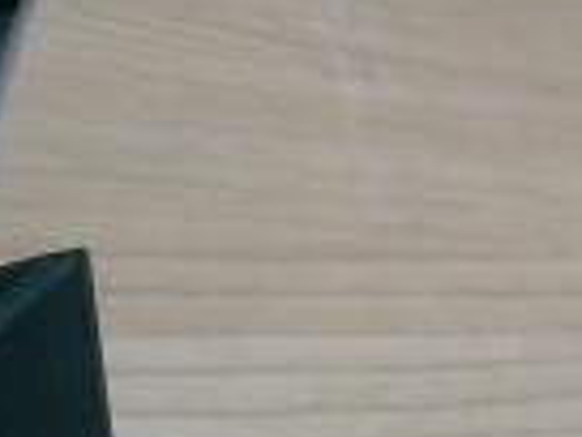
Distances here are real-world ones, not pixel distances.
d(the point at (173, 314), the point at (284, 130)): 7 cm
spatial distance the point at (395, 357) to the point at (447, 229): 4 cm
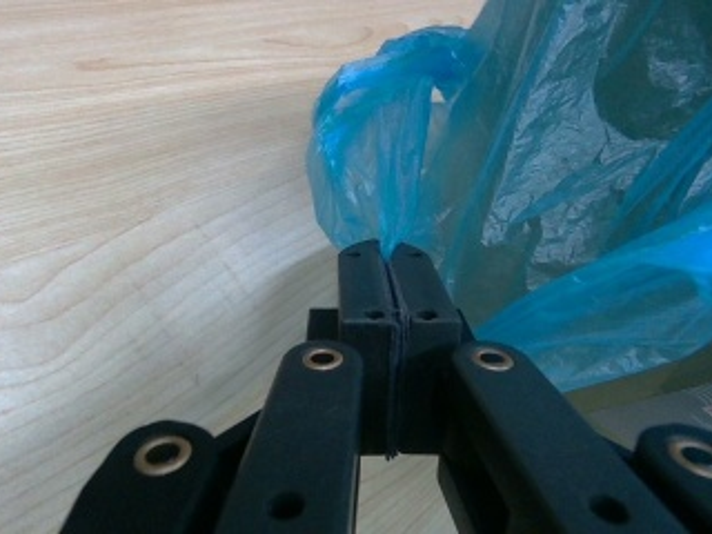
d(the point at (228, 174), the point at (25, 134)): 9 cm
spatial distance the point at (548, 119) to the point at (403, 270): 6 cm
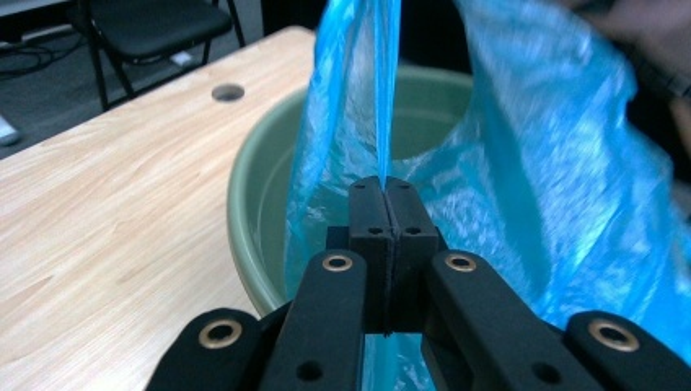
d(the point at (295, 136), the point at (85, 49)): 205 cm
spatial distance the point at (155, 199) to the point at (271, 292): 34 cm
